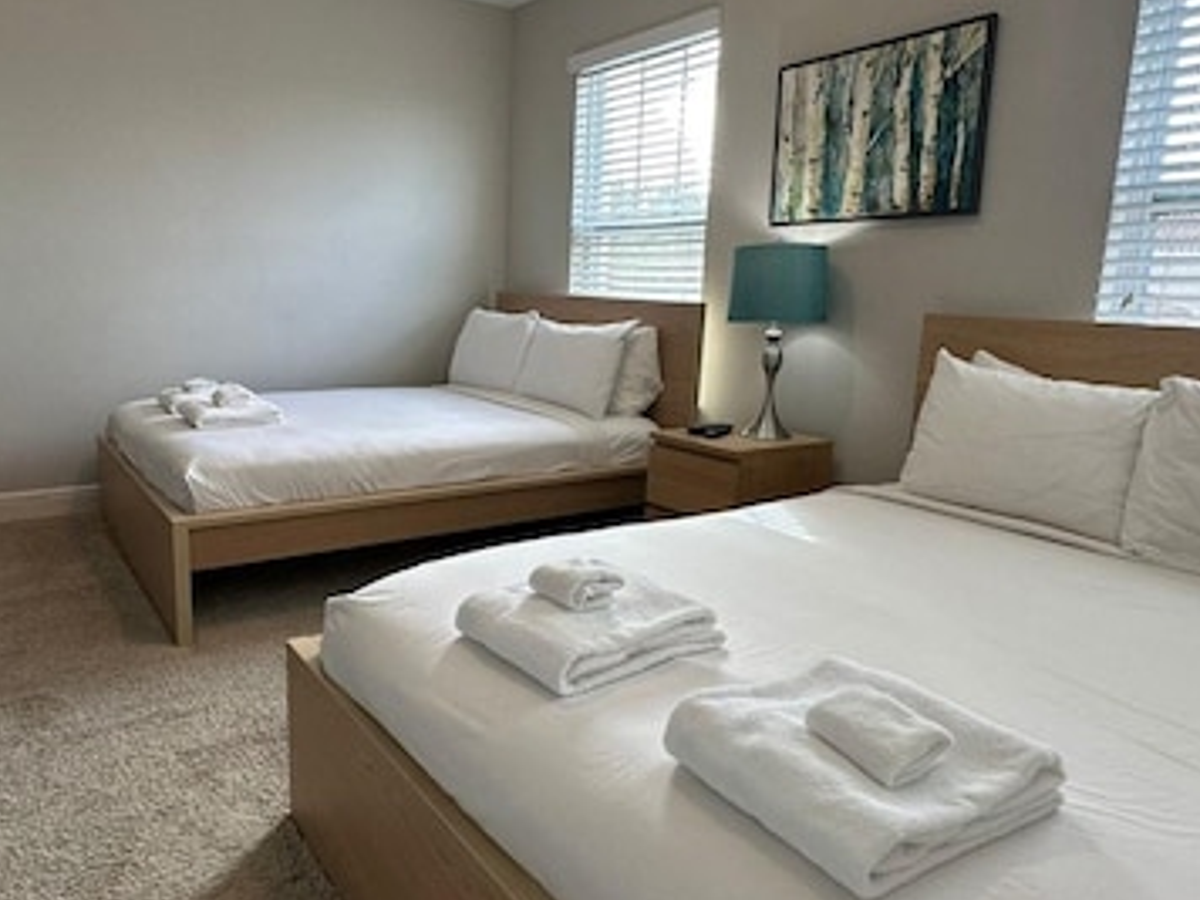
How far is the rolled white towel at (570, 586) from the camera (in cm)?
141.6
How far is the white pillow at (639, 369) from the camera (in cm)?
367.8
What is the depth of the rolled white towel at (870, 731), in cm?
98.3
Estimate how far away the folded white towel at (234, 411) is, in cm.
312.1
